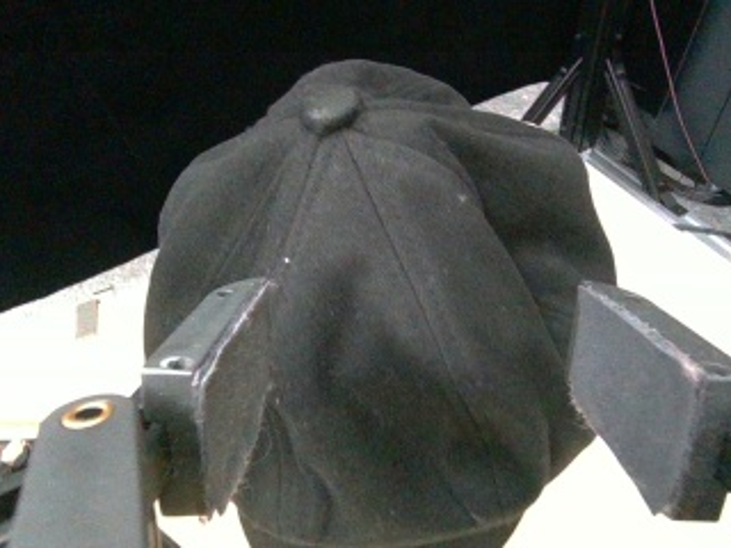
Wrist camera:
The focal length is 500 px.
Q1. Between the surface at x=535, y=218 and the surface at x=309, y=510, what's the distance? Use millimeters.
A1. Roughly 144 mm

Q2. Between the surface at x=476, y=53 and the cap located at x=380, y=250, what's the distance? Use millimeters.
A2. Roughly 1283 mm

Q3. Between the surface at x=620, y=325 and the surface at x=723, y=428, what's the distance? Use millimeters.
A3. Roughly 22 mm

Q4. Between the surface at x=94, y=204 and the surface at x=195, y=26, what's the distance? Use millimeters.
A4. Roughly 406 mm

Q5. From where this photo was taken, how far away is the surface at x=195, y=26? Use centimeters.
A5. Roughly 90 cm

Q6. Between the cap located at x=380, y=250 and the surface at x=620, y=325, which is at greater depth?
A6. The cap located at x=380, y=250

